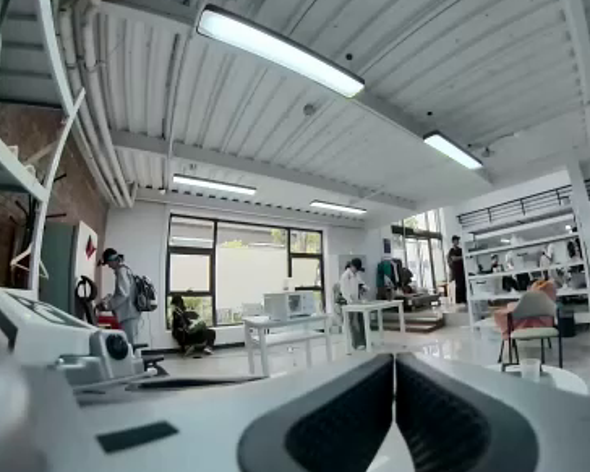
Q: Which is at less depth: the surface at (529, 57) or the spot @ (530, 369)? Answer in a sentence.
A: I'd say the spot @ (530, 369).
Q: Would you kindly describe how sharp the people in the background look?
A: The people in the background look rather soft and lacking in fine detail.
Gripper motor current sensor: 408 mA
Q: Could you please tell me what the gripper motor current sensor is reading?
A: The gripper motor current sensor is reading 408 mA.
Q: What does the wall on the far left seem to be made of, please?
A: The wall on the far left seems to be made of brick.
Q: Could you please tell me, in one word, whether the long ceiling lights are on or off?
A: On
